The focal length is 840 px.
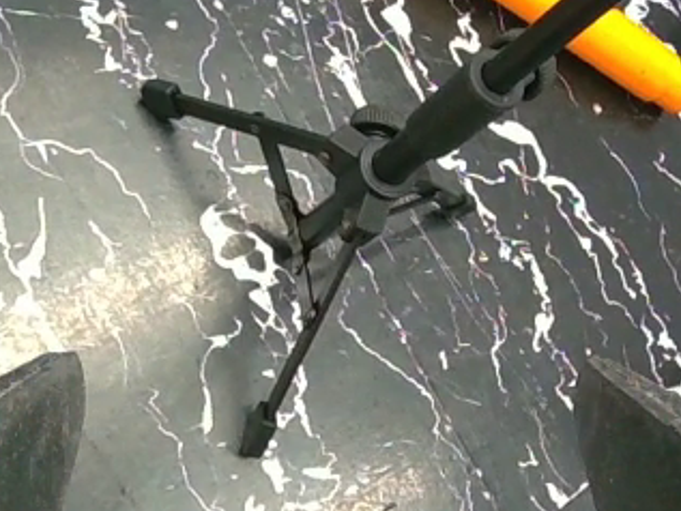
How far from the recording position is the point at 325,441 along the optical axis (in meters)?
0.36

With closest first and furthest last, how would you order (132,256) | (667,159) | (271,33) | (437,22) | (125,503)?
(125,503)
(132,256)
(271,33)
(437,22)
(667,159)

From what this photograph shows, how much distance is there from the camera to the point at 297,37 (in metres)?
0.42

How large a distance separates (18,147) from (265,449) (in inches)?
6.41

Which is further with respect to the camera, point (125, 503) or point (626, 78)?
point (626, 78)

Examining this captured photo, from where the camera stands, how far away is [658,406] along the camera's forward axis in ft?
0.38

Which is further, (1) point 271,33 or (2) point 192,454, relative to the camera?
(1) point 271,33

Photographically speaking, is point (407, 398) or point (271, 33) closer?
point (407, 398)

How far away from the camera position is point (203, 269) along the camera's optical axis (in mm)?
365

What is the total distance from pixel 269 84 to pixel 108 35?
77mm

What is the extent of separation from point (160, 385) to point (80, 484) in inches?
1.93

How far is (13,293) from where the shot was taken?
0.33 m

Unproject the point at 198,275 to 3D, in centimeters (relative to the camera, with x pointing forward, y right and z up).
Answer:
(36.4, -6.1, -0.9)

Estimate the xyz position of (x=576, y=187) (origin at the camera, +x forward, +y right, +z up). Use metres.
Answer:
(0.463, 0.130, 0.037)

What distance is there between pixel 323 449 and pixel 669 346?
0.695 feet

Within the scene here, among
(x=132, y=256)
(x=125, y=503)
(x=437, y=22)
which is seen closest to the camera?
(x=125, y=503)

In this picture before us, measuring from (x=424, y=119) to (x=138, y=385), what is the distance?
164 millimetres

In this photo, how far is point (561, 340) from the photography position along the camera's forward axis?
430mm

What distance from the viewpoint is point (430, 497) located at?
0.38m

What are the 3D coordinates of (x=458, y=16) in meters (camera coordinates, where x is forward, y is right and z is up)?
(0.465, 0.065, 0.131)

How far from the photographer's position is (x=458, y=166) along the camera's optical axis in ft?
1.43

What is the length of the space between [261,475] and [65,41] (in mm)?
206

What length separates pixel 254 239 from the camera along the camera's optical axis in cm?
37.9
